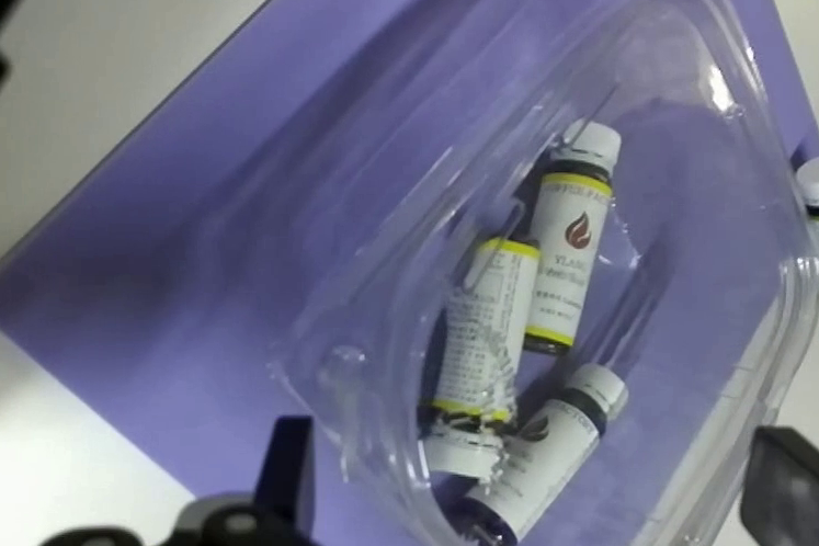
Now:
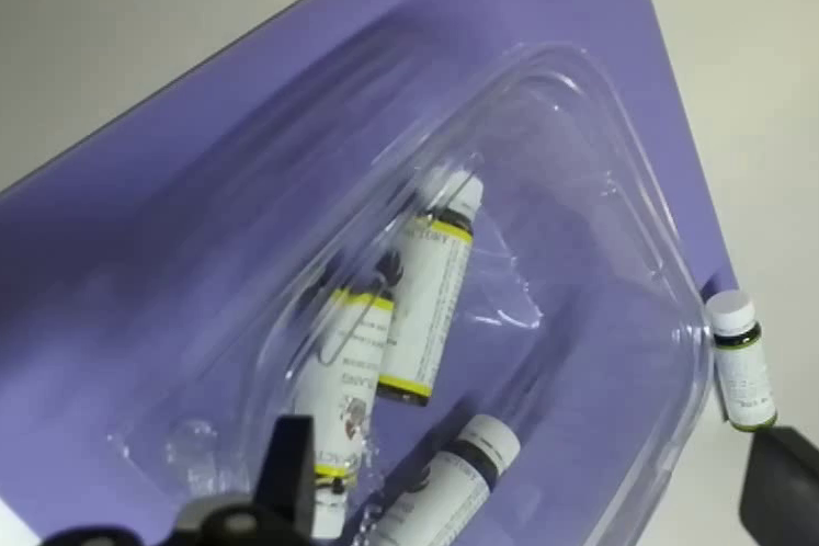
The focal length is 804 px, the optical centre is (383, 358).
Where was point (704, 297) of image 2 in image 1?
[795, 175]
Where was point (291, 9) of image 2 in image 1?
out of view
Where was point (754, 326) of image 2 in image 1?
out of view
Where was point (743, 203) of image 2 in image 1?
out of view
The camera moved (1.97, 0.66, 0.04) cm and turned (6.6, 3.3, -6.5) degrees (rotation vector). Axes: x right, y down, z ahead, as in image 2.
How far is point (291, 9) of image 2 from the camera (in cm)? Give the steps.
In image 1: out of view, so can't triangulate
Estimated depth ≈ 25.1 cm
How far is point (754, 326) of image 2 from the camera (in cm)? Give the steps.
In image 1: out of view, so can't triangulate
Estimated depth ≈ 40.1 cm
